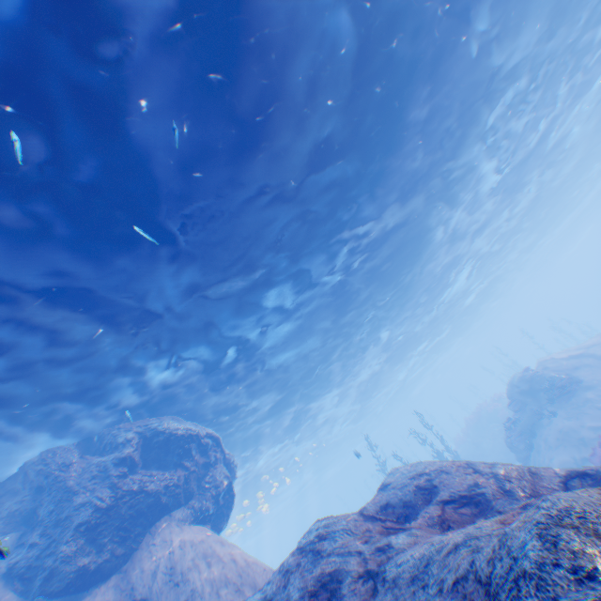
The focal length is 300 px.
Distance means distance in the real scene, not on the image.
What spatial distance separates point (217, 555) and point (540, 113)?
957 inches

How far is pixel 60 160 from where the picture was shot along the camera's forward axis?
18.9ft

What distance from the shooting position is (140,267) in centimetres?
815

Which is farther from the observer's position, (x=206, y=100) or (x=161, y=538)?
(x=161, y=538)

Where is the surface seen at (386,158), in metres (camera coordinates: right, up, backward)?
(3.19, 5.28, -11.16)

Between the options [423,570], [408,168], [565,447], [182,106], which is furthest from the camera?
[565,447]

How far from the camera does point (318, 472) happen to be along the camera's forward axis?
52.9 m

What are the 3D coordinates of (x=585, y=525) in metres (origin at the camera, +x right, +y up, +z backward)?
(2.42, -1.91, -2.55)

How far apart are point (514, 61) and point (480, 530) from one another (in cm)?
1610

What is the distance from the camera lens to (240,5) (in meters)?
5.88

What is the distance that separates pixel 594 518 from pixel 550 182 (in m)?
31.0

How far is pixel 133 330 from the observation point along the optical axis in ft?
30.7

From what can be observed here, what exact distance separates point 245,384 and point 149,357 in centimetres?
643

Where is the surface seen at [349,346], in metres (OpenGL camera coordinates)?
(3.55, -3.35, -21.66)

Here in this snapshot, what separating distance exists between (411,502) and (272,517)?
6030cm

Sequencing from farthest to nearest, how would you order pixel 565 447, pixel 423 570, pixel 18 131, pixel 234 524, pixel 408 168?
pixel 234 524 > pixel 565 447 > pixel 408 168 > pixel 18 131 > pixel 423 570

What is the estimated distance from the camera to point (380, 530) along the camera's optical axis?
5660 mm

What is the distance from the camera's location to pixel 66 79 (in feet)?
16.9

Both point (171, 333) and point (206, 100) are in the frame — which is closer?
point (206, 100)

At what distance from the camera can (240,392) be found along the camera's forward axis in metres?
16.3

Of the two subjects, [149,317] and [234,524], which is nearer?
[149,317]

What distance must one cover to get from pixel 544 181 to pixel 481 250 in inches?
263

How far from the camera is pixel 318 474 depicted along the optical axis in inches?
2141
